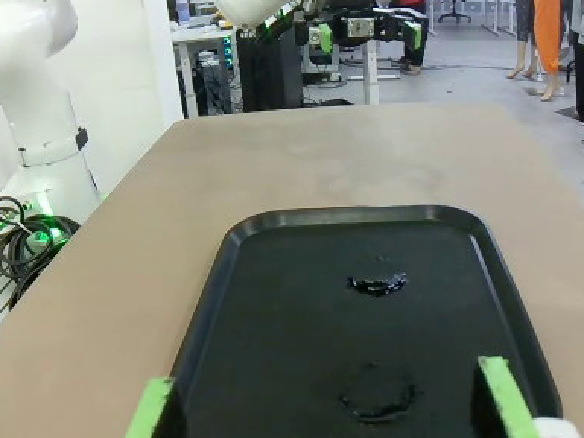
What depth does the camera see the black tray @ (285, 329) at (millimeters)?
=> 431 mm.
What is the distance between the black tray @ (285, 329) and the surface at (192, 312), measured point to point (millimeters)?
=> 88 mm.
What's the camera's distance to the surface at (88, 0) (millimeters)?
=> 1639 mm.
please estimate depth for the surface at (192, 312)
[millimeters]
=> 464 mm.
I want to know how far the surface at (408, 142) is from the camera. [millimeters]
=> 774 mm.
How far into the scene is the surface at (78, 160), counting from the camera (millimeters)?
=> 829 mm.
